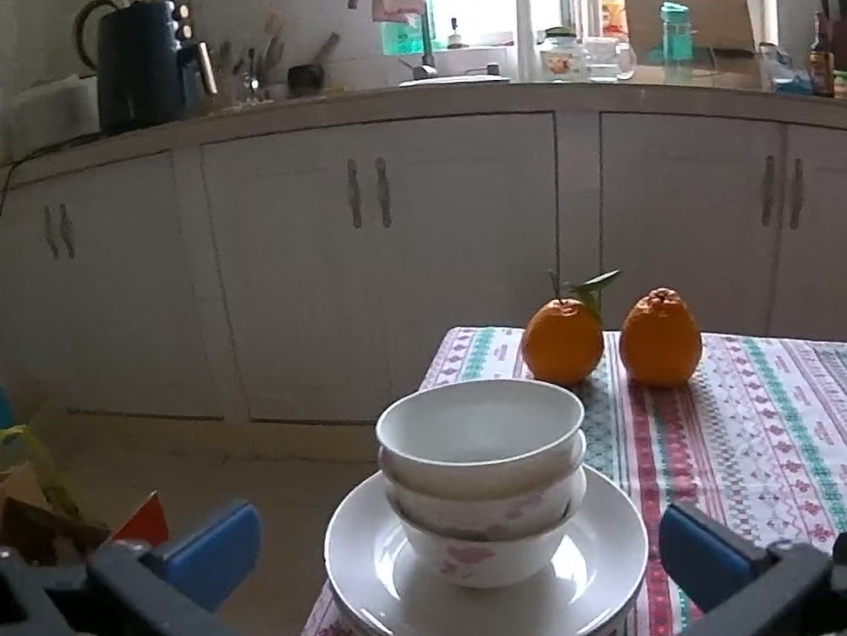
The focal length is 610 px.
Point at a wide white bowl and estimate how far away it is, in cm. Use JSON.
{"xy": [468, 438], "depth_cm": 35.0}
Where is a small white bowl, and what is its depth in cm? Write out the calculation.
Position in the image: (477, 564)
Opposite edges: (415, 552), (557, 547)
Span in the image = sqrt((557 - 415)^2 + (552 - 547)^2) = 142 px
Physical span: about 7.5 cm
Depth = focal length * physical span / span in the image = 610 * 7.5 / 142 = 32.2 cm
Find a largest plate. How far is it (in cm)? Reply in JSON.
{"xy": [592, 576], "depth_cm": 33.1}
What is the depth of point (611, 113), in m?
1.064
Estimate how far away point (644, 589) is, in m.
0.345
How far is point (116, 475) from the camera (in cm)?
142.9
